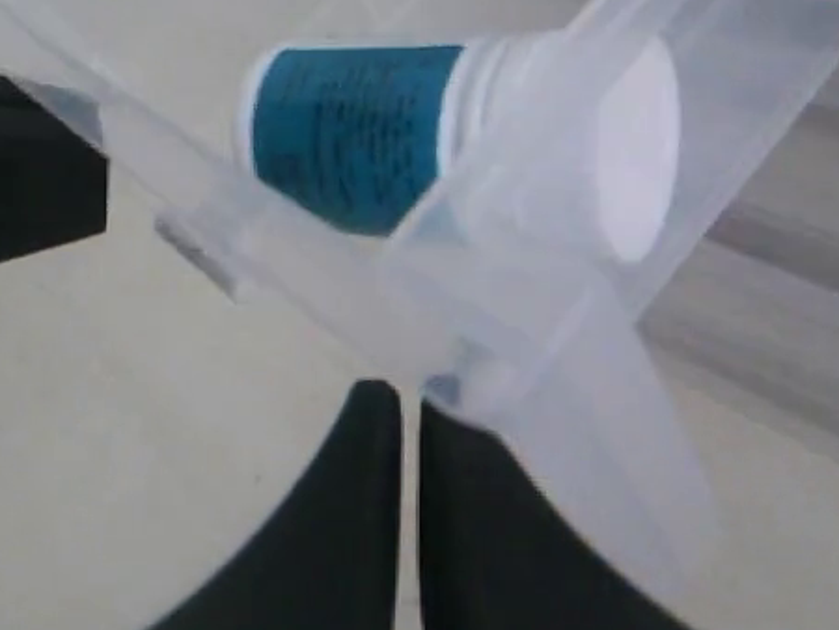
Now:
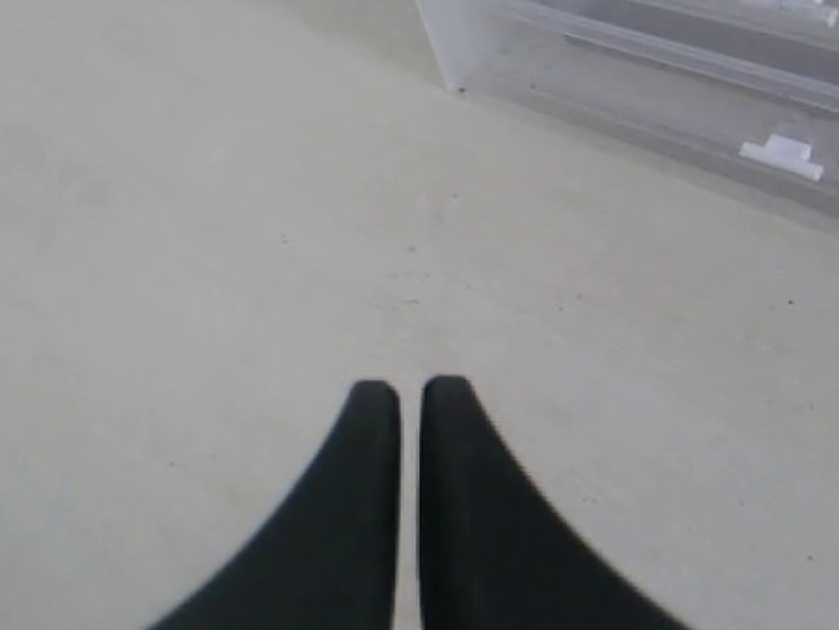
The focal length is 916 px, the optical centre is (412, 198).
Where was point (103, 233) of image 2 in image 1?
[41, 431]
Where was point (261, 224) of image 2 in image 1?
[226, 434]
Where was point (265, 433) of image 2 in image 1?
out of view
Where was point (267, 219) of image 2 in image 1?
[234, 427]
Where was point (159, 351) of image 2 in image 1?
[80, 618]
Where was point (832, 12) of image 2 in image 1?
out of view
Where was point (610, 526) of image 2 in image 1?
out of view
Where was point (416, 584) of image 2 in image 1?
on the gripper
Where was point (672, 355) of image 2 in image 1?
out of view
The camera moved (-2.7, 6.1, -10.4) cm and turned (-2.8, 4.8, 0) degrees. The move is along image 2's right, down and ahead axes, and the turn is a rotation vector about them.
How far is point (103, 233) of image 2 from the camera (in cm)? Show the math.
Same point in image 1: (41, 431)
Lens distortion: small
With the camera's turn undone = (41, 431) rotated by (2.8, -4.8, 0) degrees = (-47, 392)
Parallax in y = 392 - 233 = 159 px
Pixels from centre = 392 - 198 = 194 px
Depth = (focal length · move down - pixels from centre · move ahead) / parallax = (916 · 6.1 - 194 · (-10.4)) / 159 = (5587.6 - (-2017.6)) / 159 = 7605.2 / 159 = 47.8 cm
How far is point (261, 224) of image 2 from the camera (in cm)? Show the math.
Same point in image 1: (226, 434)
Lens distortion: small
With the camera's turn undone = (226, 434) rotated by (2.8, -4.8, 0) degrees = (147, 391)
Parallax in y = 391 - 224 = 167 px
Pixels from centre = 391 - 198 = 193 px
Depth = (focal length · move down - pixels from centre · move ahead) / parallax = (916 · 6.1 - 193 · (-10.4)) / 167 = (5587.6 - (-2007.2)) / 167 = 7594.8 / 167 = 45.5 cm
